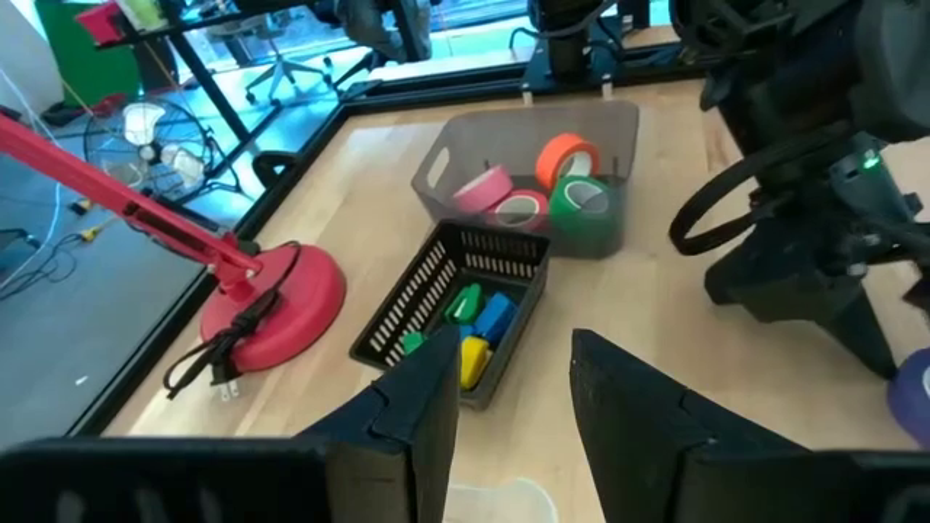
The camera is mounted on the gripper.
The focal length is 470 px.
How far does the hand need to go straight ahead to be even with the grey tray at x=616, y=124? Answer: 39.2cm
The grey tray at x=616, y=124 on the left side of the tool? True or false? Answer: false
